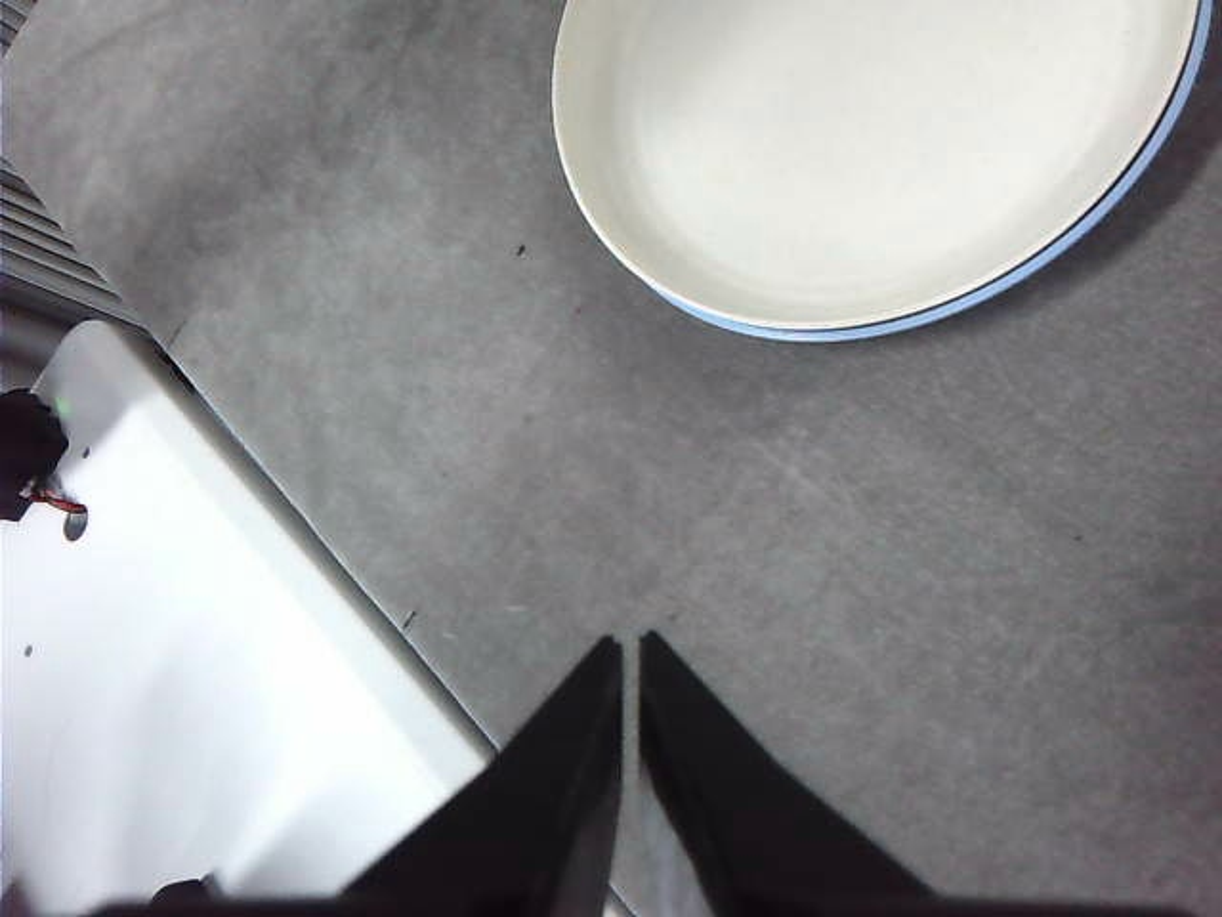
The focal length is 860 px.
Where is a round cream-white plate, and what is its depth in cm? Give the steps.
Location: (860, 153)
Edge pixels: (564, 170), (1144, 170)
Size in pixels = 1144 - 564 = 580 px
Physical size ≈ 18.7 cm
Depth = focal length * physical size / size in pixels = 860 * 18.7 / 580 = 27.7 cm
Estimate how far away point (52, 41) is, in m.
0.574
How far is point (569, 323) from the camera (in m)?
0.342
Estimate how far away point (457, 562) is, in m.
0.341
